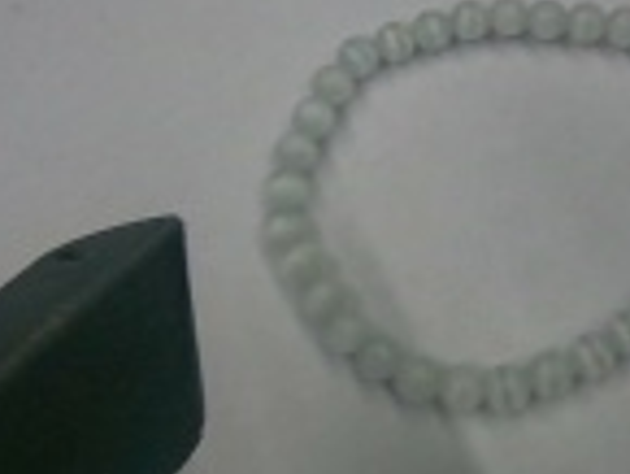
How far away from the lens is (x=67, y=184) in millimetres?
150

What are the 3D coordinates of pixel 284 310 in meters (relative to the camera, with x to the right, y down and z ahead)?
(-0.003, 0.010, 0.133)

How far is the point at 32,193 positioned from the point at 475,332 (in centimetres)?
6.9

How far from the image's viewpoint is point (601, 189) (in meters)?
0.125

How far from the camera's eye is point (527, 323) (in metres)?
0.122

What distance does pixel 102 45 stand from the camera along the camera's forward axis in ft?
0.516

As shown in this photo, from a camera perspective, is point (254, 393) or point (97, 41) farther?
point (97, 41)

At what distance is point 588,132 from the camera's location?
129 mm

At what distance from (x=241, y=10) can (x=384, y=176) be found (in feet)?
0.124

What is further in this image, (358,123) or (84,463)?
(358,123)

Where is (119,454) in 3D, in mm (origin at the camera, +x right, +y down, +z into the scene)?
(-15, 18, 84)

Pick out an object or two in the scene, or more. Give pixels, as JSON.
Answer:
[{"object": "bead bracelet", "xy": [510, 197]}]

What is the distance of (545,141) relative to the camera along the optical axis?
0.427 ft

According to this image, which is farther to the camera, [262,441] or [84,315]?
[262,441]

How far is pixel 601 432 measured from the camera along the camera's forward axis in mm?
115

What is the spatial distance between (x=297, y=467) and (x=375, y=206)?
0.036 m

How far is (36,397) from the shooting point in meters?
0.074
